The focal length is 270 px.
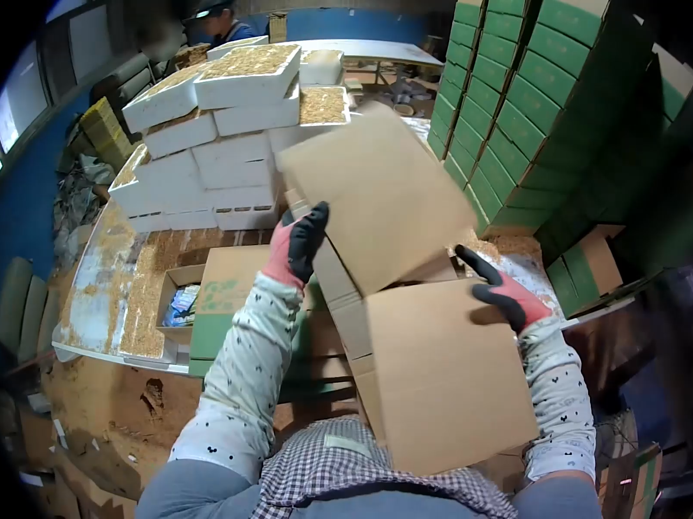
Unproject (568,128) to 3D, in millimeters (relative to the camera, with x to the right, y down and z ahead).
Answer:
(522, -326, 416)

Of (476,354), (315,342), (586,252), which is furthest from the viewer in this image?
(586,252)

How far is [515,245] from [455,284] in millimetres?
666

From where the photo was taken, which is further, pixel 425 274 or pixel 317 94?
pixel 317 94

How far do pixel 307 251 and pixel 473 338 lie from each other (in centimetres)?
24.0

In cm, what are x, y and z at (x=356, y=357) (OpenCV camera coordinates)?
(1.2, 13.7, 35.5)

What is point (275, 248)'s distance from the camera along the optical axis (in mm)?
340

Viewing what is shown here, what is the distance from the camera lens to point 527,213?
0.702 metres

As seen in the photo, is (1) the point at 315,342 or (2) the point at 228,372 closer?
(2) the point at 228,372

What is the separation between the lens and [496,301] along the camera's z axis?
0.293 m

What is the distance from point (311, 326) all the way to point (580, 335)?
2.183 metres

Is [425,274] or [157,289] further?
[157,289]

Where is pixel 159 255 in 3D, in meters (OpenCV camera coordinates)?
(-0.585, -0.018, 0.684)

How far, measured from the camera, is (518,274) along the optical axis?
30.06 inches

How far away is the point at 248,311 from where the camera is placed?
31.3cm

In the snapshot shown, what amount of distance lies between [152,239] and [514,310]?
3.238ft

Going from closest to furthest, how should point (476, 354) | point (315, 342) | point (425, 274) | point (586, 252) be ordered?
1. point (476, 354)
2. point (425, 274)
3. point (315, 342)
4. point (586, 252)

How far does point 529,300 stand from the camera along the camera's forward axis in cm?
28.6

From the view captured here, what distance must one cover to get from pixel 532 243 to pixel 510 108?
508mm

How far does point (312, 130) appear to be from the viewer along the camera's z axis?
1.761 feet

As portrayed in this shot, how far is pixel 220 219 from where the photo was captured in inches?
28.26

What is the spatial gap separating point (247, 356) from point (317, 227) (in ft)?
0.624

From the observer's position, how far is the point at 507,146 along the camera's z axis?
24.24 inches
